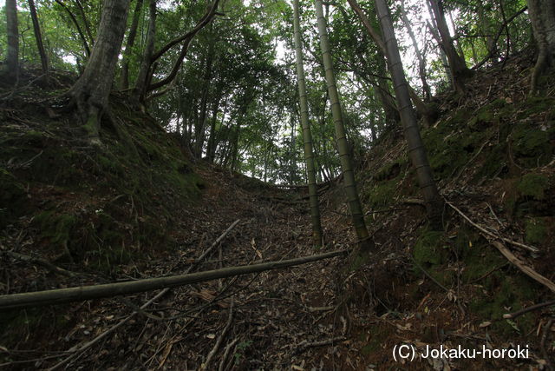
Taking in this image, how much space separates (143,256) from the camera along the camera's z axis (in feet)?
11.1

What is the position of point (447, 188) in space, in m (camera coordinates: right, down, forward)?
(2.03, 0.03, 2.90)

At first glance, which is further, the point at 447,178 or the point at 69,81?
the point at 69,81

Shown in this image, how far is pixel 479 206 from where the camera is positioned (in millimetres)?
2314

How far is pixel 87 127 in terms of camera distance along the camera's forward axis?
416cm

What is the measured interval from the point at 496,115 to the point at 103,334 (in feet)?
16.2

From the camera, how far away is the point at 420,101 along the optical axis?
465 cm

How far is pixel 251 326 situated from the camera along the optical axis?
267 cm

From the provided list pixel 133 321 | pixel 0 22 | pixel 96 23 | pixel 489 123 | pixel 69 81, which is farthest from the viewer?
pixel 0 22

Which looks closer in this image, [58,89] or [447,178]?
[447,178]

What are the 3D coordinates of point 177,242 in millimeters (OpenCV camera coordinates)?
(-1677, 958, 4070)

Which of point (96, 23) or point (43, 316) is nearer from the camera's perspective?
point (43, 316)

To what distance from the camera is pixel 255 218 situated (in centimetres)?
632

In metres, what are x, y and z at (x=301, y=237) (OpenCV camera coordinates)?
(0.51, 1.10, 5.16)

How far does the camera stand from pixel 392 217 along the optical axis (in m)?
3.38

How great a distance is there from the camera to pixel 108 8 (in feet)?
15.3

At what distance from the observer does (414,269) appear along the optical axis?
2.34 metres

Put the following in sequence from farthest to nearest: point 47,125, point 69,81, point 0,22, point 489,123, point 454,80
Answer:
point 0,22 > point 69,81 > point 454,80 > point 47,125 > point 489,123

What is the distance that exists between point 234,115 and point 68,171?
8.78 m

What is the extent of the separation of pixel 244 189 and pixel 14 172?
6.39 metres

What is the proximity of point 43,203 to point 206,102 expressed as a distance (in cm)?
851

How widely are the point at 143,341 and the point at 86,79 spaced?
461cm

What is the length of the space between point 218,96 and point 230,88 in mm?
656
